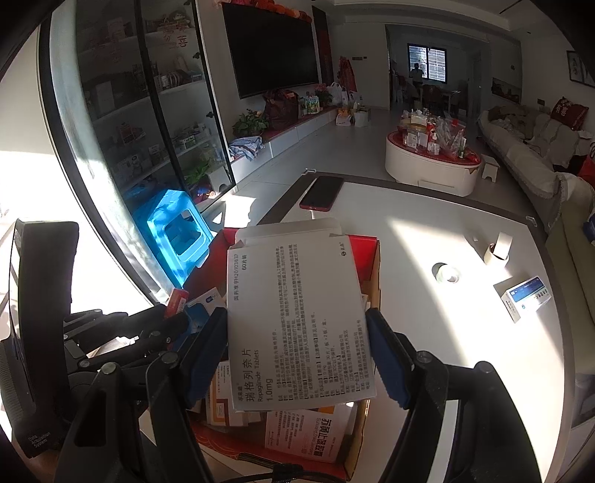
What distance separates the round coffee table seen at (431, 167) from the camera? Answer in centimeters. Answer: 117.9 cm.
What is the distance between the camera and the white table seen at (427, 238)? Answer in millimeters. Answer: 399 mm.
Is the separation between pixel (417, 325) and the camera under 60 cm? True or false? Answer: True.
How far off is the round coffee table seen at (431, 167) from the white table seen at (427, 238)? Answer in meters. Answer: 1.122 m.
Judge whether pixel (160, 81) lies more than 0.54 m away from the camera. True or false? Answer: True.
